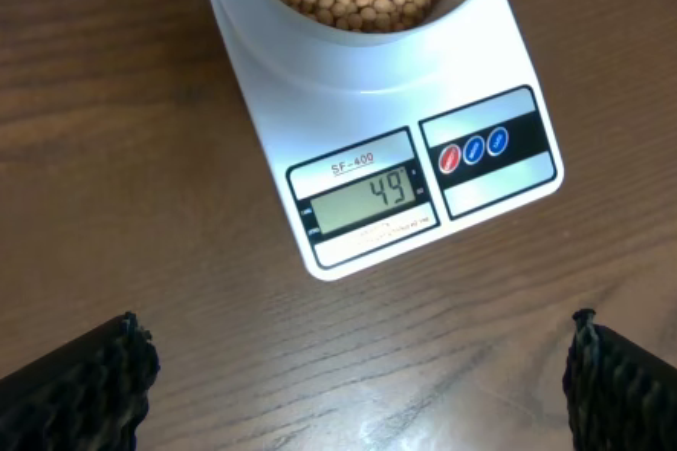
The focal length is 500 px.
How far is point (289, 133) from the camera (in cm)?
24.7
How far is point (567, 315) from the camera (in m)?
0.286
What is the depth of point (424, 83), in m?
0.260
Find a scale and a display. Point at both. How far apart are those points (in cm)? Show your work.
Scale: at (402, 123), depth: about 25.8 cm
Display: at (379, 193), depth: about 25.7 cm
Offset in the image plane: about 3.8 cm
Depth offset = 25.8 - 25.7 = 0.1 cm
Distance = sqrt(offset in the image plane^2 + depth offset^2) = sqrt(3.8^2 + 0.1^2) = 3.8 cm
